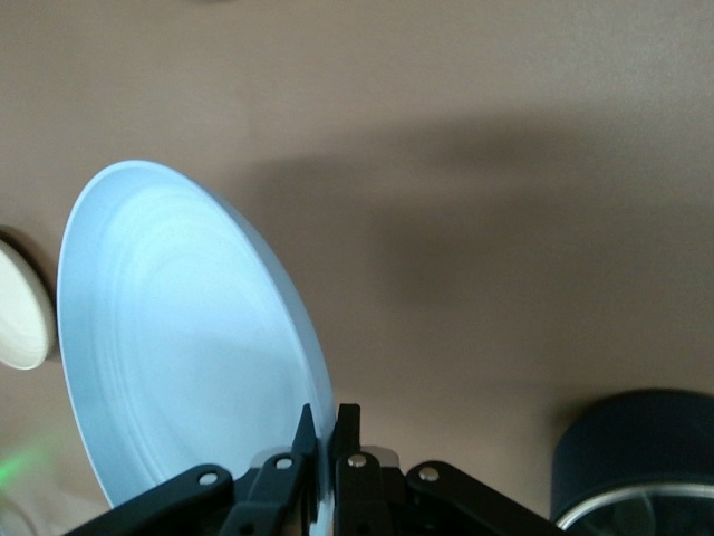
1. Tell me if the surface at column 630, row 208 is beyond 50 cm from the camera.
No
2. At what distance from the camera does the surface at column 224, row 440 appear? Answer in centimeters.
Roughly 21.9 cm
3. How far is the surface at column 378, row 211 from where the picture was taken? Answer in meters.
Roughly 0.330 m
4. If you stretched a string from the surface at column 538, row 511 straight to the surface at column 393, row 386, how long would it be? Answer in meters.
Roughly 0.161 m
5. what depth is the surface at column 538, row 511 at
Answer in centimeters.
Roughly 36.4 cm
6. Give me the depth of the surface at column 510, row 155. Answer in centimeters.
Roughly 28.0 cm
